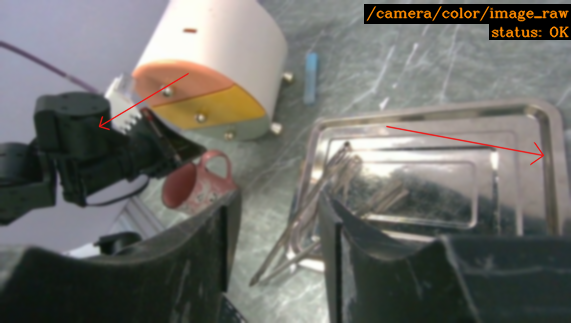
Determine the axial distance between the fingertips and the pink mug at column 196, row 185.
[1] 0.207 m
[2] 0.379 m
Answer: [1] 0.207 m
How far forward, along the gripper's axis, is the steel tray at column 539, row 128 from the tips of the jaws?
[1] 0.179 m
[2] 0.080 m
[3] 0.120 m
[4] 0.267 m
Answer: [1] 0.179 m
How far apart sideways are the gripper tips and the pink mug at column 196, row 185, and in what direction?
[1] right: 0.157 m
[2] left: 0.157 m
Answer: [2] left: 0.157 m
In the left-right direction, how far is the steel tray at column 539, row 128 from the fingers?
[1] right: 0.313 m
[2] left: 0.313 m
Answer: [1] right: 0.313 m
